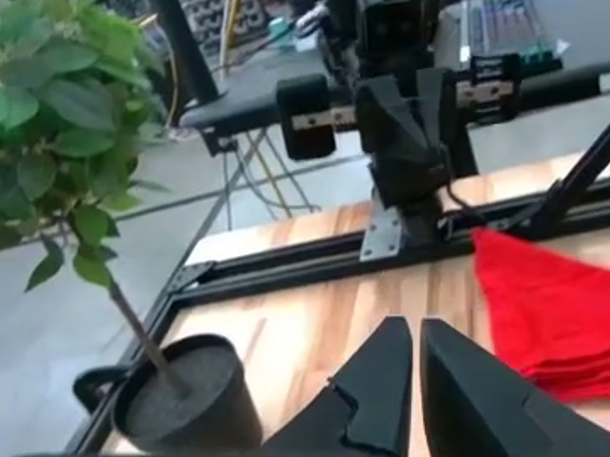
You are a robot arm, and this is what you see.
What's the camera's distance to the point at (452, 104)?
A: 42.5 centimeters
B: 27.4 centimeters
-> A
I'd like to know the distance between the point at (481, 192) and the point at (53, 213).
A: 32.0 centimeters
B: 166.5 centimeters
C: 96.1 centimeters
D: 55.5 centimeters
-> D
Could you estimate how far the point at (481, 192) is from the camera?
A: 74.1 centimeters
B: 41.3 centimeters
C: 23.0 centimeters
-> A
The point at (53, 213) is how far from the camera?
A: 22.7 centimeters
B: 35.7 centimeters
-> B
